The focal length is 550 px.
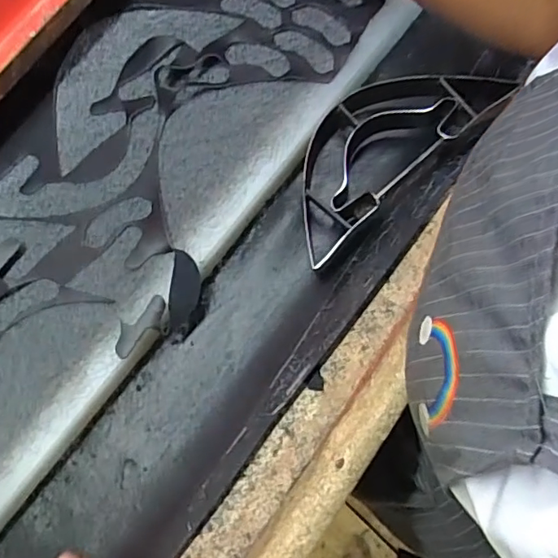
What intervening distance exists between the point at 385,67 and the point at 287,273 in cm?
26.1

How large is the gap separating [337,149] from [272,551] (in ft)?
1.293

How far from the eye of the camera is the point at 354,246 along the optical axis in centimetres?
54.5

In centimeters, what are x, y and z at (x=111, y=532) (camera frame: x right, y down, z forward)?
(-15.0, 22.7, 49.6)

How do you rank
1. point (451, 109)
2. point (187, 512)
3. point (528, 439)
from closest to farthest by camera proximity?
point (528, 439), point (187, 512), point (451, 109)

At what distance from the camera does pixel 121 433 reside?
0.524 m

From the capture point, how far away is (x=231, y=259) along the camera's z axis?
566 millimetres

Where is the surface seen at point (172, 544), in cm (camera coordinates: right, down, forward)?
(-9.2, 23.0, 48.1)

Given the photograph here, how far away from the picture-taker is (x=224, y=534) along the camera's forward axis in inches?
18.84

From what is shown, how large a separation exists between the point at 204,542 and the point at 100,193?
13.46 inches

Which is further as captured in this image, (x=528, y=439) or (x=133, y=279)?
(x=133, y=279)

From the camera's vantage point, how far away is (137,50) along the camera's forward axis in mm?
600

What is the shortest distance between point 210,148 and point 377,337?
0.829 feet

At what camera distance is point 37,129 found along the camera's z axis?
0.587 m

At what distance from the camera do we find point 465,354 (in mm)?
277

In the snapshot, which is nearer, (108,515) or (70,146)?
(108,515)

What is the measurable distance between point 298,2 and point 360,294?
0.331 meters

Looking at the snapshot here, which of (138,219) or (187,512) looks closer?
(187,512)

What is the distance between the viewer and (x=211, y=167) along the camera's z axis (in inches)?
22.05

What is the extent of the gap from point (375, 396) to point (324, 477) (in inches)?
3.08

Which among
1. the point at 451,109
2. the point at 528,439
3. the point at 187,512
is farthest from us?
the point at 451,109

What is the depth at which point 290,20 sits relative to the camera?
59.7 cm

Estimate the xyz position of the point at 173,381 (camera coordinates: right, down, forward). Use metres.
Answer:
(-0.102, 0.099, 0.536)
